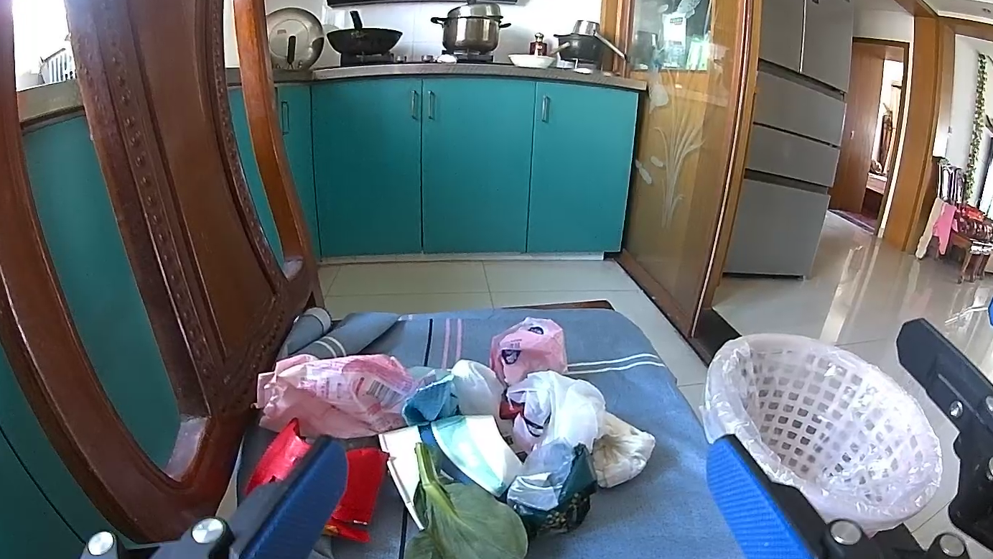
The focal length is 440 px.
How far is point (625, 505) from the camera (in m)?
0.312
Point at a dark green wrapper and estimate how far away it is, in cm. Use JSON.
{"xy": [558, 493], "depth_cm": 25.3}
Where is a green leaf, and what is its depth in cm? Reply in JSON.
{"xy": [472, 532], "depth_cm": 24.8}
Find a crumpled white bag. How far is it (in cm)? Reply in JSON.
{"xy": [554, 410], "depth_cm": 30.3}
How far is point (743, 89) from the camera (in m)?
1.011
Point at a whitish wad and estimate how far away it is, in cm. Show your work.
Position in the image: (622, 457)
Edge pixels: (601, 487), (632, 425)
Apparent size = sqrt((632 - 601)^2 + (487 - 425)^2) = 69 px
Real size ≈ 5.4 cm
Distance from the camera = focal length * real size / apparent size = 440 * 5.4 / 69 = 34.4 cm
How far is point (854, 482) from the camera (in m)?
0.388
